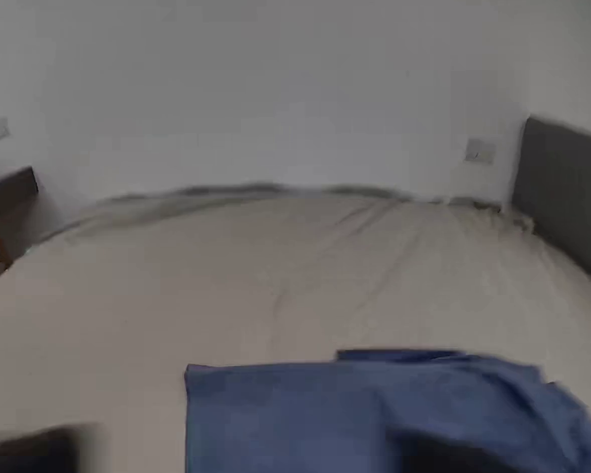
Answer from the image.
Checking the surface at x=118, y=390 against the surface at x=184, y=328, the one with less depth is the surface at x=118, y=390.
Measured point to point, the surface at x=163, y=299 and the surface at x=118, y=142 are 85.3 centimetres apart.
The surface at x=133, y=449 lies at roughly 20.4 centimetres from the camera.
